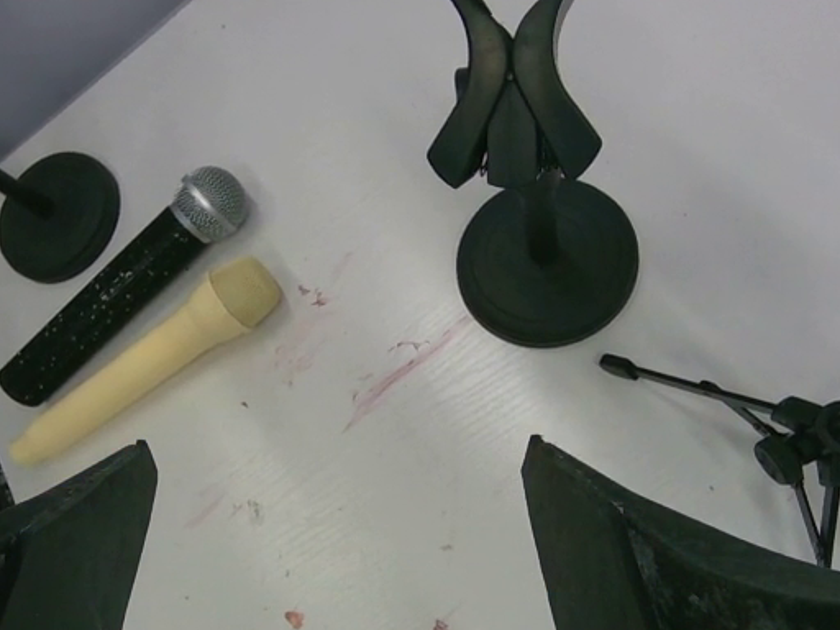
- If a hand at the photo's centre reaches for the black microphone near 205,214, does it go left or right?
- Left.
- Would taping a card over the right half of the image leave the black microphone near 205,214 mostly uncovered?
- Yes.
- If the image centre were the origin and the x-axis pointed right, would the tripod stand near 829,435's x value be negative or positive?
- Positive.
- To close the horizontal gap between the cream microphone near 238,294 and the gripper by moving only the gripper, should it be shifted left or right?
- Left.
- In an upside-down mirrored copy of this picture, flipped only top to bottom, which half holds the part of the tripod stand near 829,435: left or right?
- Right.
